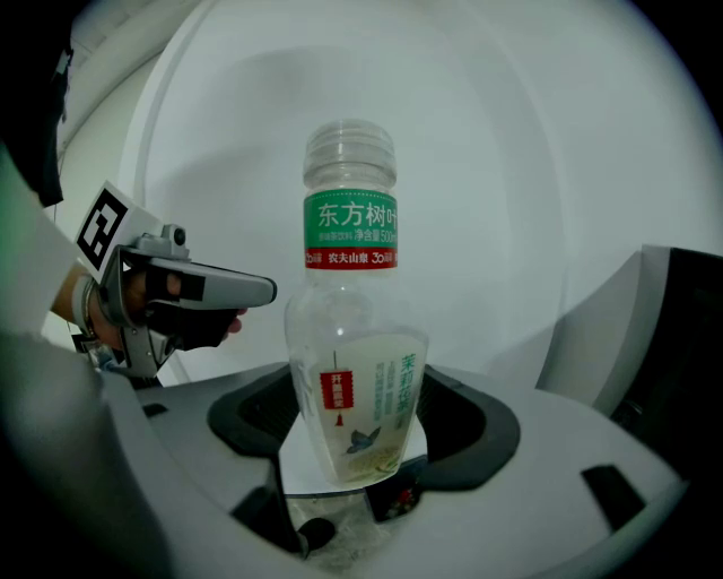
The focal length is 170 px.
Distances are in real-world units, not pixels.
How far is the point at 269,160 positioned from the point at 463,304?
518 mm

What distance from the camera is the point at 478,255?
366mm

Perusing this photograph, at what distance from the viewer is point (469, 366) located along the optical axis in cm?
42.2

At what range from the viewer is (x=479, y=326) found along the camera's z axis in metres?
0.402

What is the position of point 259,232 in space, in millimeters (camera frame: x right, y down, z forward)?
(-181, -92, 270)

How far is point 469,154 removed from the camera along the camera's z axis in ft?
1.039

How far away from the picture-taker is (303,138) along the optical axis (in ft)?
0.825

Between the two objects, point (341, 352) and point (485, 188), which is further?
point (485, 188)

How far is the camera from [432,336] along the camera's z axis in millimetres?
380

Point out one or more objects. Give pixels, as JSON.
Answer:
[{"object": "clear bottle", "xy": [354, 327]}]

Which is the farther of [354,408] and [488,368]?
[488,368]

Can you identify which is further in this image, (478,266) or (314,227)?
(478,266)

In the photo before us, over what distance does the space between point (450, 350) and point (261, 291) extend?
1.454 feet

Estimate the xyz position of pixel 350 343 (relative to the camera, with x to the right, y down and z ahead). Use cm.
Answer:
(-0.3, 1.9, 5.2)

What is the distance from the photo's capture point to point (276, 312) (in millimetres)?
299

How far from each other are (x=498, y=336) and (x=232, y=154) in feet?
2.612

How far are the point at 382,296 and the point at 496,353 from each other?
60.1cm

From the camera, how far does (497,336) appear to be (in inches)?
16.61
